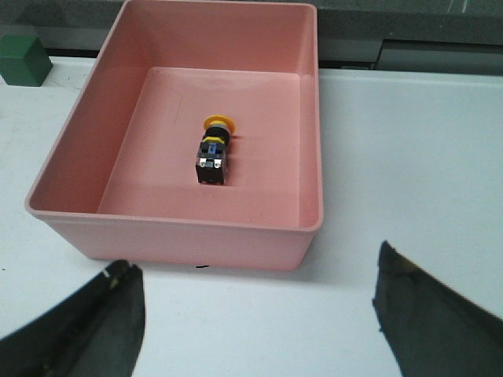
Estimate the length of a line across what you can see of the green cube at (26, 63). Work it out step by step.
True span ~ 6.6 cm
Endpoints: (26, 35), (26, 86)
Span in the image = 86 - 35 = 51 px
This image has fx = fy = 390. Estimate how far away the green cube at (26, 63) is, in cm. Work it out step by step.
Distance = focal length * true span / span in the image = 390 * 6.6 / 51 = 50.5 cm
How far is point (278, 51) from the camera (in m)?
0.526
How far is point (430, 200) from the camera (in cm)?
43.5
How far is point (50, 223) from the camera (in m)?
0.322
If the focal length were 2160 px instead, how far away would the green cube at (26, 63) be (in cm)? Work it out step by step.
Distance = focal length * true span / span in the image = 2160 * 6.6 / 51 = 279.5 cm
